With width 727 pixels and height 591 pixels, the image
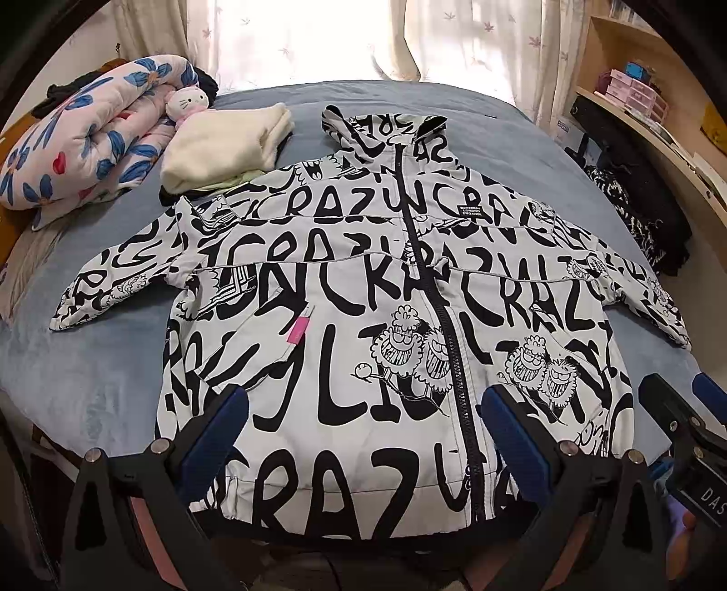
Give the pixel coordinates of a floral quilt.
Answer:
[82,137]

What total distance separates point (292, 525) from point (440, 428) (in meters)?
0.16

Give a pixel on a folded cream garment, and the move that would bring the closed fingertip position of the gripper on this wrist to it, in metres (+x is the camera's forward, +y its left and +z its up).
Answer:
(227, 146), offset (0.328, 0.276, 0.368)

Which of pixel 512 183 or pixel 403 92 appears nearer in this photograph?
pixel 512 183

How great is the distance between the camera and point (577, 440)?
195 millimetres

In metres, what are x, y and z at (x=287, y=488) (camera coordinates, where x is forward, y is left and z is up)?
(0.193, 0.062, -0.151)

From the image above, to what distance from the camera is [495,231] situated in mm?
408

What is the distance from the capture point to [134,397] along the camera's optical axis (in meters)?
0.24

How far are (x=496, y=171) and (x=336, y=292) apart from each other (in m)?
0.48

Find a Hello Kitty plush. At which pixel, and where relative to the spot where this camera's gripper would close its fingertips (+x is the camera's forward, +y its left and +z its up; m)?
(186, 105), offset (0.479, 0.585, 0.712)

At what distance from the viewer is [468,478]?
19.2cm

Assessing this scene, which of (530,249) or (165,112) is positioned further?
(165,112)

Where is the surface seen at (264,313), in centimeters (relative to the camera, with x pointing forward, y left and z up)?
(31.6, 11.4, -0.7)

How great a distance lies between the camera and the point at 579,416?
0.705 ft

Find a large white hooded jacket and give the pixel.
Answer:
[364, 282]

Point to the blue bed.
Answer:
[114, 378]

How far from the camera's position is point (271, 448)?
0.708 ft

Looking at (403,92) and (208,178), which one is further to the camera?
(403,92)

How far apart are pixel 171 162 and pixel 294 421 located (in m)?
0.57

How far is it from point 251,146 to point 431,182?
0.35m

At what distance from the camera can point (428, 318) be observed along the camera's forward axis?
0.927 ft

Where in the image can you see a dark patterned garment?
[636,209]

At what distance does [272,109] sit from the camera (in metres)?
0.54
